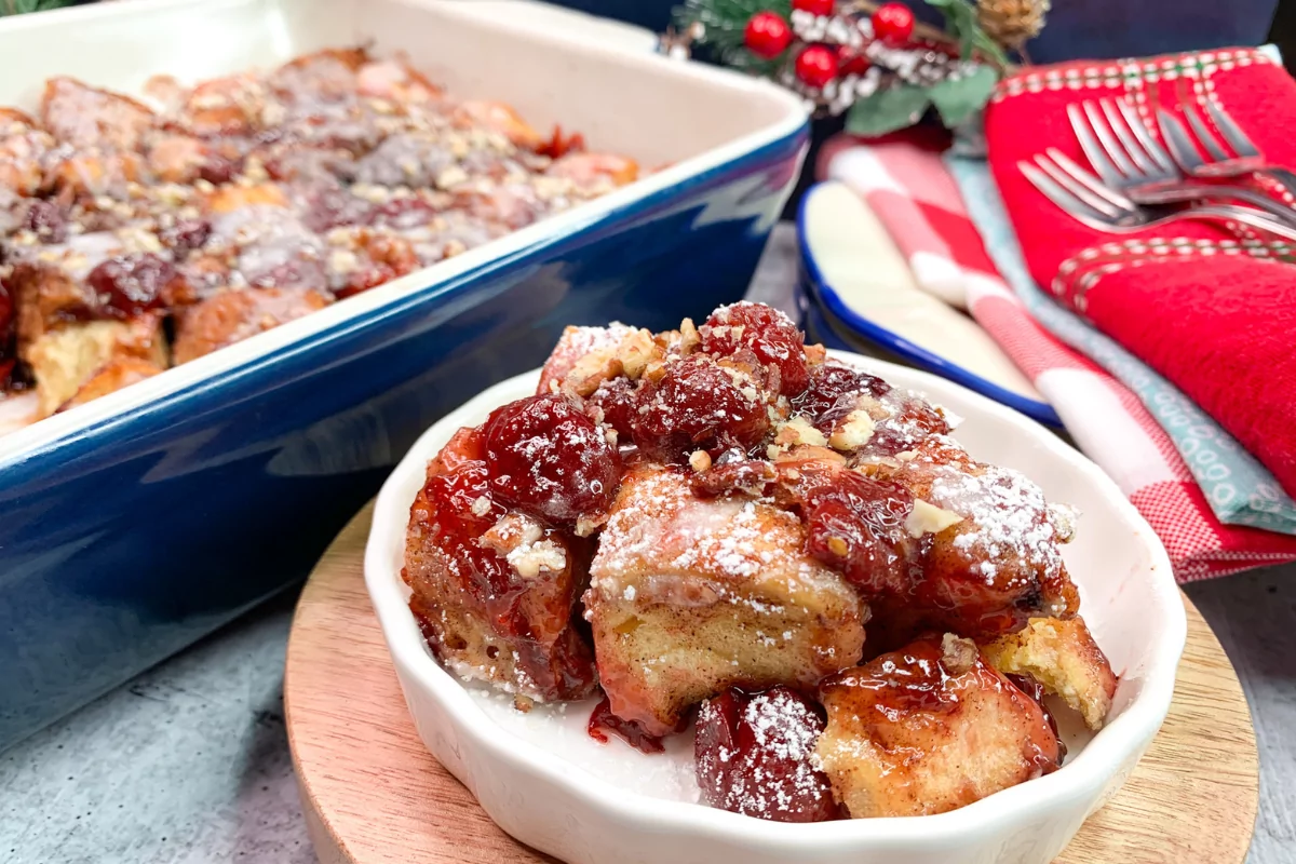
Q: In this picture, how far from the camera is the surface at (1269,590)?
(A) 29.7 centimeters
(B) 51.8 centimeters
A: (A) 29.7 centimeters
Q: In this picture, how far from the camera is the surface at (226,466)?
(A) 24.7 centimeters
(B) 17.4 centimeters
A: (A) 24.7 centimeters
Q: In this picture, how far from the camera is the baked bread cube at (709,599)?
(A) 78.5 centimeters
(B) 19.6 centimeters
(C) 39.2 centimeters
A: (B) 19.6 centimeters
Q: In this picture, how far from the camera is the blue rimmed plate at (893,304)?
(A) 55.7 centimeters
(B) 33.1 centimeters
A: (B) 33.1 centimeters
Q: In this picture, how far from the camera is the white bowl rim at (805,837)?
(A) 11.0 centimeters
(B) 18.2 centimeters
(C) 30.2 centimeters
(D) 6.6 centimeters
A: (B) 18.2 centimeters
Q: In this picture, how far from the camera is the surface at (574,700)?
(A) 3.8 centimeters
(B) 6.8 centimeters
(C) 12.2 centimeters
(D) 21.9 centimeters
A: (D) 21.9 centimeters
